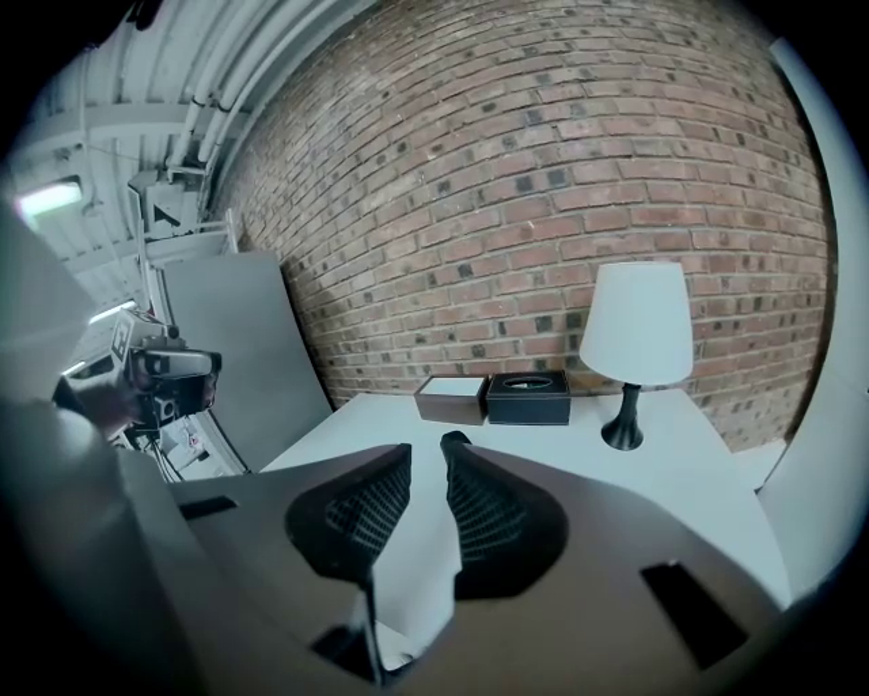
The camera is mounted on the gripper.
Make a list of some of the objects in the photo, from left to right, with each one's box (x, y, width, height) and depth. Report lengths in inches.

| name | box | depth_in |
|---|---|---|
| brown box | [414, 375, 75, 50] | 20.9 |
| black tissue box | [486, 371, 84, 54] | 17.9 |

